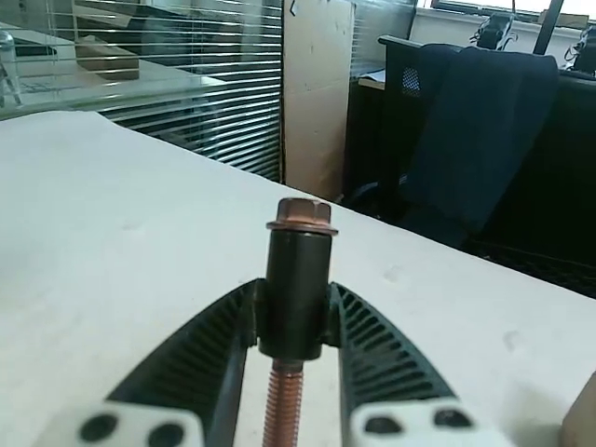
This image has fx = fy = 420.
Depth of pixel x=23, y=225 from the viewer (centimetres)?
38.6 centimetres
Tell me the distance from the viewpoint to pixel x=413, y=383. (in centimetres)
8.8 centimetres
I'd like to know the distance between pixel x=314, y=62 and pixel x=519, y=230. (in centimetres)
111.9 centimetres
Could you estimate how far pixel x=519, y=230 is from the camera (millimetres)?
582 millimetres
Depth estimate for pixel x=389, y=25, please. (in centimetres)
211.9 centimetres
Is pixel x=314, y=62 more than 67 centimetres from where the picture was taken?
yes
